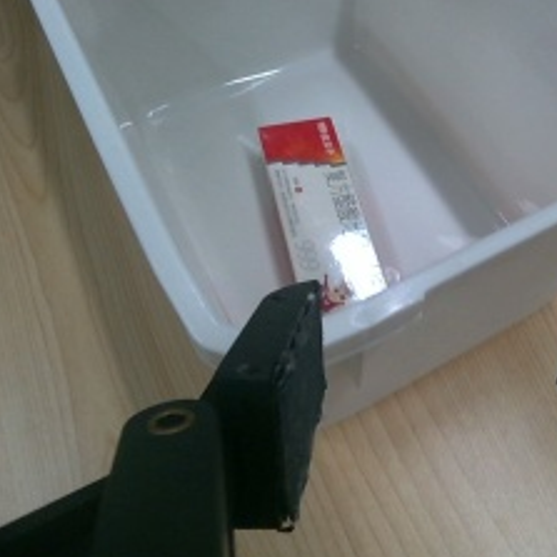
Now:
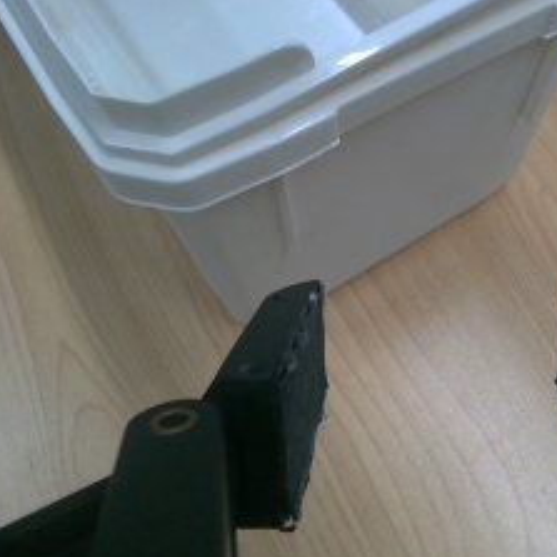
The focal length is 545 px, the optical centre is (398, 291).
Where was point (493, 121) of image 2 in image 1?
[555, 263]
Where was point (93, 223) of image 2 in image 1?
[147, 313]
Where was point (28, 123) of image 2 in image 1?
[92, 206]
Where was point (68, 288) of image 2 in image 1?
[118, 379]
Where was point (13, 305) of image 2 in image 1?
[64, 394]
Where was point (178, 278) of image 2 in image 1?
hidden
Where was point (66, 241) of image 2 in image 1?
[119, 329]
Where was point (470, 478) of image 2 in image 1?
out of view
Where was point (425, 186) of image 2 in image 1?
[482, 317]
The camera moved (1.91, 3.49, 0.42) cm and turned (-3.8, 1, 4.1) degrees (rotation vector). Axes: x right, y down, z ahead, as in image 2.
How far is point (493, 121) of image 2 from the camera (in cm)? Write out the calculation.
Match in image 1: (555, 263)
Lens distortion: small
Without the rotation = (555, 263) rotated by (3.8, -1, -4.1) degrees = (542, 216)
Parallax in y = 216 - 121 = 95 px
Pixels from centre = 216 - 291 = -75 px
Depth = (focal length * move down - pixels from centre * move ahead) / parallax = (545 * 3.49 - (-75) * 0.42) / 95 = (1902.05 - (-31.5)) / 95 = 1933.55 / 95 = 20.4 cm
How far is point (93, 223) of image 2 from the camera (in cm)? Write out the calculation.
Match in image 1: (147, 313)
Lens distortion: small
Without the rotation = (147, 313) rotated by (3.8, -1, -4.1) degrees = (137, 295)
Parallax in y = 295 - 223 = 72 px
Pixels from centre = 295 - 291 = 4 px
Depth = (focal length * move down - pixels from centre * move ahead) / parallax = (545 * 3.49 - 4 * 0.42) / 72 = (1902.05 - 1.68) / 72 = 1900.37 / 72 = 26.4 cm
